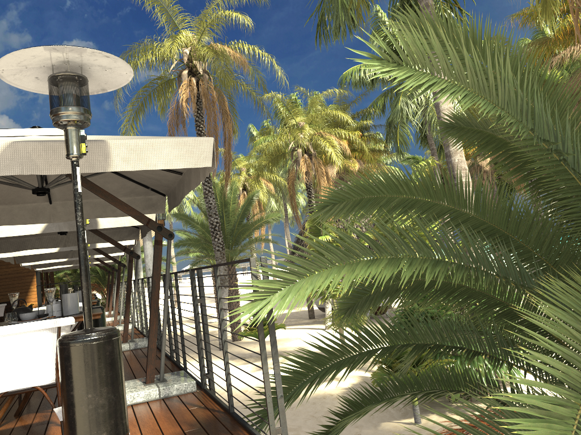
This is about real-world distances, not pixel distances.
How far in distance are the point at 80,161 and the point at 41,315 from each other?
4.45 ft

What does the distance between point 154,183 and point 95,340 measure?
291cm

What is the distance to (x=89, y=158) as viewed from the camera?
10.5 feet

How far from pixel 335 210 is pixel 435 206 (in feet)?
2.58

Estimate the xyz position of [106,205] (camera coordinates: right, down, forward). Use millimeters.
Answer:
(-1996, -22, 5455)

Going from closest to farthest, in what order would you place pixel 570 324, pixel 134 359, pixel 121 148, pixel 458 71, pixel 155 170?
pixel 570 324 → pixel 458 71 → pixel 121 148 → pixel 155 170 → pixel 134 359

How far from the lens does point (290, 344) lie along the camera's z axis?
56.7 ft

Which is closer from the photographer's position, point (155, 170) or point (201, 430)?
point (201, 430)

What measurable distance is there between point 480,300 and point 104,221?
4.63 meters

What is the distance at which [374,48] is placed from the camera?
210 centimetres

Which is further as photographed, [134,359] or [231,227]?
[231,227]

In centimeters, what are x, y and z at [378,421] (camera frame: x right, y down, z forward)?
(148, 361, 849)

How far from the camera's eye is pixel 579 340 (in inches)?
58.7

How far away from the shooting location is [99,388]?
8.13ft

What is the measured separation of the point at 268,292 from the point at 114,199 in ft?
7.61

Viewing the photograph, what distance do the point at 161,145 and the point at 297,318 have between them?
893 inches

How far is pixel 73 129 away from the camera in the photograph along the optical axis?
8.92 feet

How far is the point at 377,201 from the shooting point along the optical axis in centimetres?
382

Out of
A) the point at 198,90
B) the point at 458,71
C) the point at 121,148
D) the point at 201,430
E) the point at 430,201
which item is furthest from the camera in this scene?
the point at 198,90

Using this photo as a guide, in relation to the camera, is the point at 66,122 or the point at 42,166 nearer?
the point at 66,122

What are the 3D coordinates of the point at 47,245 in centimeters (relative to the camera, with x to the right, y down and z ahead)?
(-397, 62, 824)

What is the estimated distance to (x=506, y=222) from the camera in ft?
11.2

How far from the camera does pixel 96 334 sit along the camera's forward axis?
2.52 m
